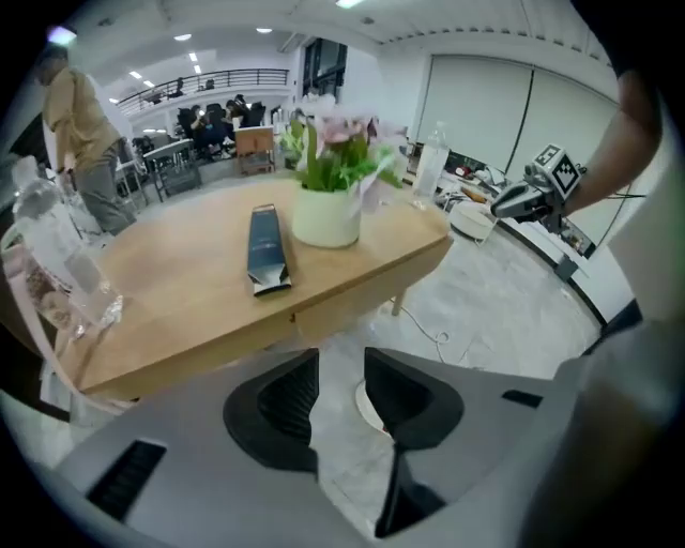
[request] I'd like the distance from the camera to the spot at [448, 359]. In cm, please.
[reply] 53.5 cm
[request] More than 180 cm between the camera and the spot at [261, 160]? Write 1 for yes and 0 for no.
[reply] 1
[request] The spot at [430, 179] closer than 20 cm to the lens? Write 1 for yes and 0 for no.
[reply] 0
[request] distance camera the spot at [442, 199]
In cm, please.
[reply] 176.7 cm
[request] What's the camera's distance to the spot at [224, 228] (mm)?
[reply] 257 mm
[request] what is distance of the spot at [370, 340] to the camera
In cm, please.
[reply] 59.2 cm
